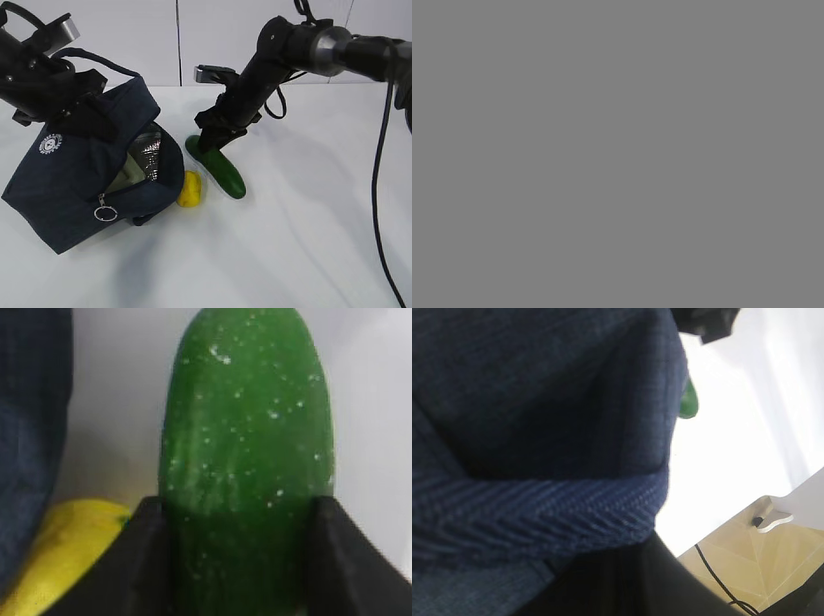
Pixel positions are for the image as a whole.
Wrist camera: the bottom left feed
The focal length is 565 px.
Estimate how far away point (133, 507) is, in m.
0.203
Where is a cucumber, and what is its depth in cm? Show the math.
Position in the image: (247, 449)
Edges: (166, 502), (310, 505)
Size in pixels = sqrt((310 - 166)**2 + (505 - 502)**2) = 144 px
Real size ~ 2.8 cm
Depth = focal length * real size / size in pixels = 565 * 2.8 / 144 = 11.0 cm
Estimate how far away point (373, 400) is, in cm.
16.9
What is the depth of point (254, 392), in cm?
10.7
